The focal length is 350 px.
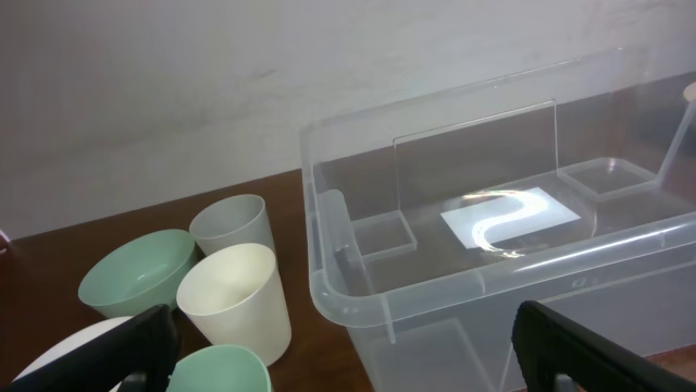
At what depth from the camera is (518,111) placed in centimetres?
40.2

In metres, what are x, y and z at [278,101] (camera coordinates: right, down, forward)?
(-0.116, -0.154, 0.574)

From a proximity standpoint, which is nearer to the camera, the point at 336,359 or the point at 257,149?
the point at 336,359

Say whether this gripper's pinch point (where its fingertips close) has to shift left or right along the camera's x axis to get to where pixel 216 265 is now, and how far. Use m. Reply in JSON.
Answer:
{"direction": "left", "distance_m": 0.117}

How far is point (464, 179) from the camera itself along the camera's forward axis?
43.3 cm

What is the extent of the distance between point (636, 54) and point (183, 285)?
0.51 meters

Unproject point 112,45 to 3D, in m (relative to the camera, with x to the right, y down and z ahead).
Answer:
(-0.345, -0.220, 0.507)

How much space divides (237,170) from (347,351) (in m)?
0.41

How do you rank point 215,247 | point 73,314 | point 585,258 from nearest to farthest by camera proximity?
point 585,258, point 215,247, point 73,314

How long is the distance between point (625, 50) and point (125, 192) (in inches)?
29.20

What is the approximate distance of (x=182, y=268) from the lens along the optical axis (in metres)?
0.36

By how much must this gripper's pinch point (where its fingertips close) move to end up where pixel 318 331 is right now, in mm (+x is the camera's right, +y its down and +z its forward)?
(-28, 88, 223)

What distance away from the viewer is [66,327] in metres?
0.39

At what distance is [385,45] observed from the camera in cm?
55.8

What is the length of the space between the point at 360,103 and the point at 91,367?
566 mm

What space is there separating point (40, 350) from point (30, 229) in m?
0.35

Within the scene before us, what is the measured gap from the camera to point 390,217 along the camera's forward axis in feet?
1.43

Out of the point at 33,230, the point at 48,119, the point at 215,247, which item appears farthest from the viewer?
the point at 33,230

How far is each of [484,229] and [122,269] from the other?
0.41 meters

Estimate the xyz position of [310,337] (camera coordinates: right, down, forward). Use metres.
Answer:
(-0.035, 0.125, 0.314)

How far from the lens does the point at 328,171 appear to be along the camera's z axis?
0.40m

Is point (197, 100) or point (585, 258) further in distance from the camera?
point (197, 100)

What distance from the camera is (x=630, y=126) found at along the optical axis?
413 millimetres

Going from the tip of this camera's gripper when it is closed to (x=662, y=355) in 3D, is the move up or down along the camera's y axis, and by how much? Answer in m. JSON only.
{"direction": "down", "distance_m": 0.071}

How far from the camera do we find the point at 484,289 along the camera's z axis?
14.0 centimetres

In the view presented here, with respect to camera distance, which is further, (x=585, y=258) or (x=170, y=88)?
(x=170, y=88)

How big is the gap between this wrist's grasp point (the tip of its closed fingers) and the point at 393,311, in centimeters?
5.0
